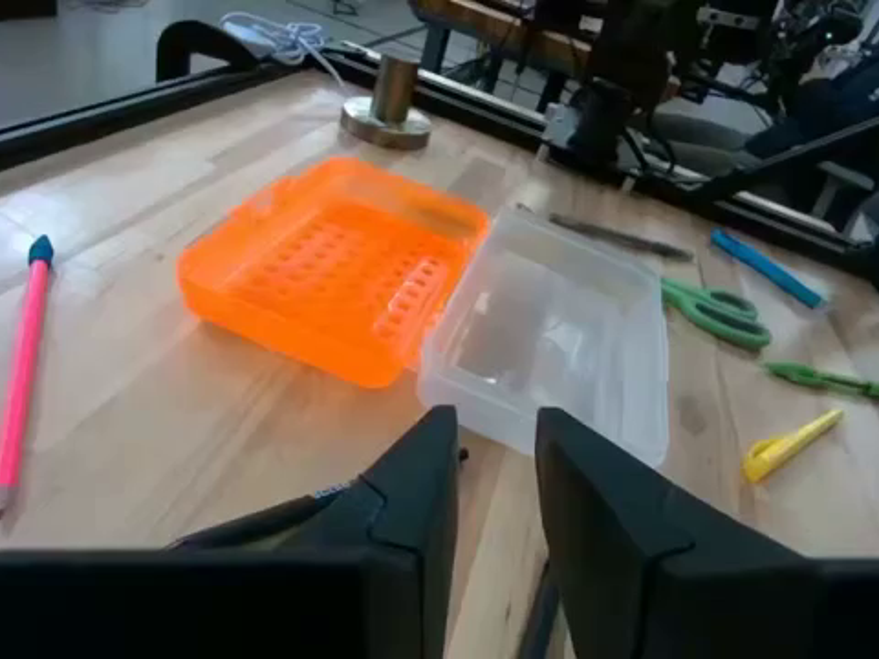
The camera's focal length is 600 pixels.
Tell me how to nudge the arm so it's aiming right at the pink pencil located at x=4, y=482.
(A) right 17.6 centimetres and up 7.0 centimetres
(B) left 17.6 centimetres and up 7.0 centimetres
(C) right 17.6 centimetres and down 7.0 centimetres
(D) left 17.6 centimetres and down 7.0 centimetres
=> D
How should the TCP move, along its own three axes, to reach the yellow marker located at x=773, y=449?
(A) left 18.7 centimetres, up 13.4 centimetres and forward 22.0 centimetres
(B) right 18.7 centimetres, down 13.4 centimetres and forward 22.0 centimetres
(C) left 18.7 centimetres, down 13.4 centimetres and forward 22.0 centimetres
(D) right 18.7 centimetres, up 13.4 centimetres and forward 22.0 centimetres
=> B
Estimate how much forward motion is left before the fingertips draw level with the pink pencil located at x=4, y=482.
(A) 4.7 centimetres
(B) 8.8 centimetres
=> B
